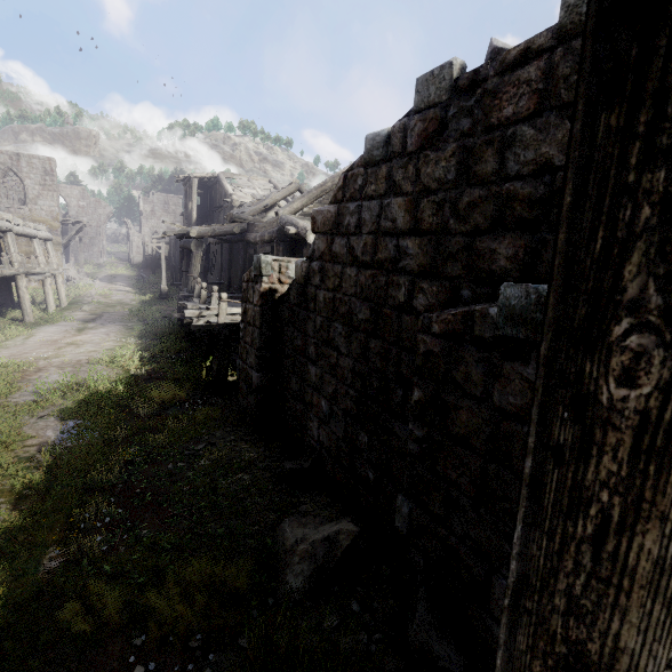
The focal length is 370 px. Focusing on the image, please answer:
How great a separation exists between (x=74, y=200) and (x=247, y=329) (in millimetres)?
58534

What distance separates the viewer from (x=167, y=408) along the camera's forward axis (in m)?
8.57

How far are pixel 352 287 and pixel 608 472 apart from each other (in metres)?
4.40

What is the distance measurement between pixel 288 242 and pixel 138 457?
26.3ft

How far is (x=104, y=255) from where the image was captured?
53.8 metres

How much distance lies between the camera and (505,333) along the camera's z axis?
2.70m

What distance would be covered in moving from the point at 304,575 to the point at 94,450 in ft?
14.8

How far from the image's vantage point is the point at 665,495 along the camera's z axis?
1.81ft

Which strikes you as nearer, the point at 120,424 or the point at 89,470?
the point at 89,470

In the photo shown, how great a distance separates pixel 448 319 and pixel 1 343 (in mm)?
17284

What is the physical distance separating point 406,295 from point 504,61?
84.9 inches

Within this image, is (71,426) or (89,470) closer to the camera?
(89,470)

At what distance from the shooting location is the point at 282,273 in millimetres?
7081

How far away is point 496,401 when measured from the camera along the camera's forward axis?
2867 mm

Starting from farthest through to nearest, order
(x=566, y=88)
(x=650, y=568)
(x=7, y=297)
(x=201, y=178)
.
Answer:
(x=201, y=178) > (x=7, y=297) > (x=566, y=88) > (x=650, y=568)

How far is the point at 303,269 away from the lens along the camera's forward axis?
594 centimetres

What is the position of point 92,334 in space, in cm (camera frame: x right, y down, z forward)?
(-1064, -10, 1565)

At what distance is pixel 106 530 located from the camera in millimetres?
4672

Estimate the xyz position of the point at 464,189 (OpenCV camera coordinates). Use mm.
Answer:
(1158, -1335, 3310)

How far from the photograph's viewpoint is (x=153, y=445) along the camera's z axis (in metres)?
6.80

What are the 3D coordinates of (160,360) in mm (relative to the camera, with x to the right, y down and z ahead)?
(-6166, 840, 12685)

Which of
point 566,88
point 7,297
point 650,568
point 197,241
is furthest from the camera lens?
point 7,297

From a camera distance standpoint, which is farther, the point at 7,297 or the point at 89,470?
the point at 7,297
